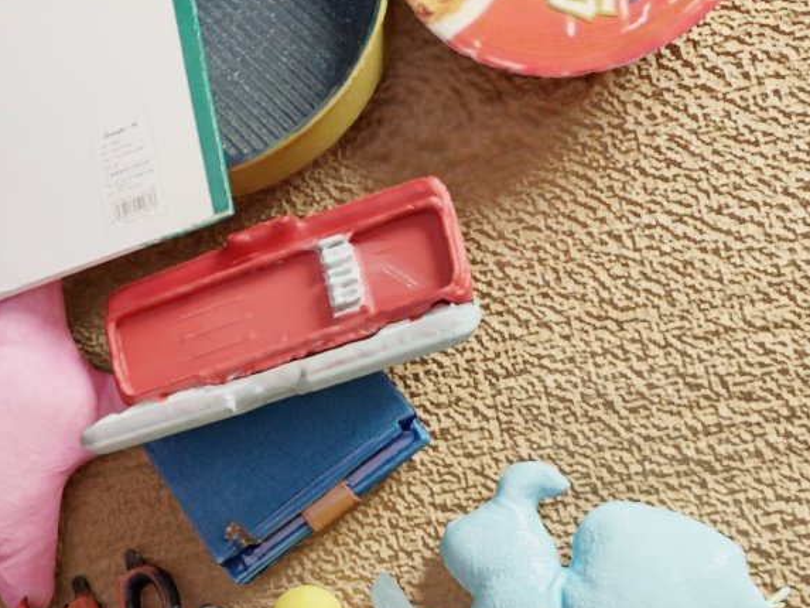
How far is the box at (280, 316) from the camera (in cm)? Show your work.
Endpoints: (81, 434), (480, 311)
Physical size: about 21.2 cm
Size in the image = sqrt((480 - 81)^2 + (434 - 311)^2) = 418 px
Focal length: about 1300 px
Distance = focal length * physical size / size in the image = 1300 * 21.2 / 418 = 65.9 cm
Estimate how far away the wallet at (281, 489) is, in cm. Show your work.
Endpoints: (188, 520), (396, 387)
Physical size: about 13.4 cm
Size in the image = sqrt((396 - 188)^2 + (520 - 387)^2) = 247 px
Distance = focal length * physical size / size in the image = 1300 * 13.4 / 247 = 70.5 cm
